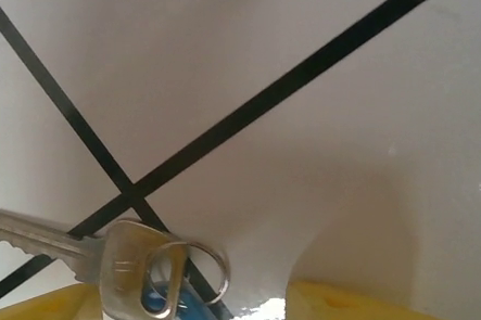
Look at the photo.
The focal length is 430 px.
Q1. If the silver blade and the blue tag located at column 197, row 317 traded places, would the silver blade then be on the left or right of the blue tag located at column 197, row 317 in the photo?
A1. right

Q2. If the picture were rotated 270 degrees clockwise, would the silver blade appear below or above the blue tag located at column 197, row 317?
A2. below

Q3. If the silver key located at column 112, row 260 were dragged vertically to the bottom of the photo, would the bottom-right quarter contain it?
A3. no

